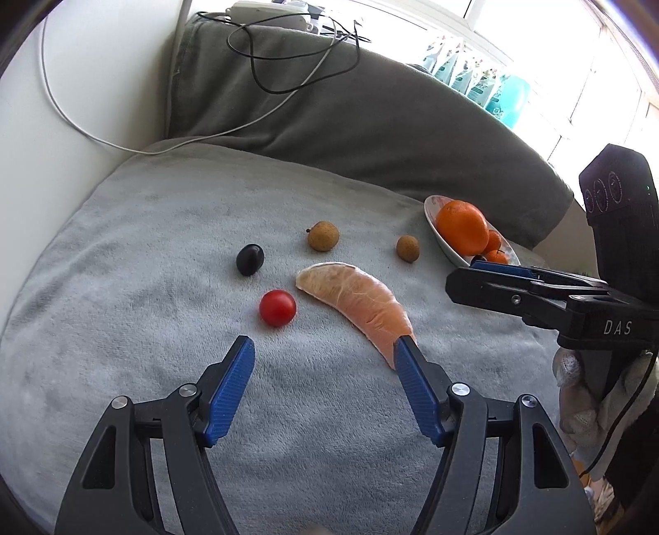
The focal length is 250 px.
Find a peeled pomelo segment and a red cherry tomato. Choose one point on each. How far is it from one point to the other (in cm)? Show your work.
Peeled pomelo segment: pixel (340, 284), depth ≈ 19.0 cm
Red cherry tomato: pixel (278, 307), depth ≈ 16.1 cm
Gap in the image plane ≈ 4.3 cm
Depth gap = 19.0 - 16.1 = 2.9 cm
Distance = √(gap in the image plane² + depth gap²) = √(4.3² + 2.9²) = 5.2 cm
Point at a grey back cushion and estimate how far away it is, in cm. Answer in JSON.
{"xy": [383, 123], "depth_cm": 31.4}
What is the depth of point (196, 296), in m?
0.160
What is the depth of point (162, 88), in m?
0.235
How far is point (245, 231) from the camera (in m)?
0.216
